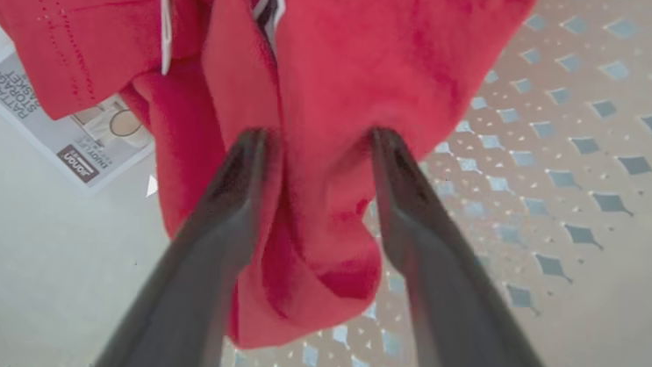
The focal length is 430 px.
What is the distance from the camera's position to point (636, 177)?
0.13 metres

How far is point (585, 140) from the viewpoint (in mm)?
141

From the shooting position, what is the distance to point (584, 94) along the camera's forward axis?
14.2 centimetres

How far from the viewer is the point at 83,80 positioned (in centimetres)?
14.2

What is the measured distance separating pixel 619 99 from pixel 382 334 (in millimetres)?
106

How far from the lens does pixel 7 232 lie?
171 millimetres

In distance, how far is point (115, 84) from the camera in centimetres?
14.4

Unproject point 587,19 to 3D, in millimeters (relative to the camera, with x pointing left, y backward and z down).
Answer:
(-85, -137, -53)

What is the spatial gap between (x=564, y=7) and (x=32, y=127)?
0.645ft

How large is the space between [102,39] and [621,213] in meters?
0.17

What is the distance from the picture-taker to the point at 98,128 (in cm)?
16.7

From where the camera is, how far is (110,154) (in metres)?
0.17

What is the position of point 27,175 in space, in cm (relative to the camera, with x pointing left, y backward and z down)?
(11.8, -16.5, -0.3)

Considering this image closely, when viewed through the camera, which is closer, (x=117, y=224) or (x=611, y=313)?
(x=611, y=313)

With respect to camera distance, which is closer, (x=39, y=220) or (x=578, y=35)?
(x=578, y=35)

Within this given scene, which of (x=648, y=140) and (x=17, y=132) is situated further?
(x=17, y=132)

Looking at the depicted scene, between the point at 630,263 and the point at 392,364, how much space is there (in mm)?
74

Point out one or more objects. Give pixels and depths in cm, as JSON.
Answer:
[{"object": "label sticker", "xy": [68, 123], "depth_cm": 16.1}]
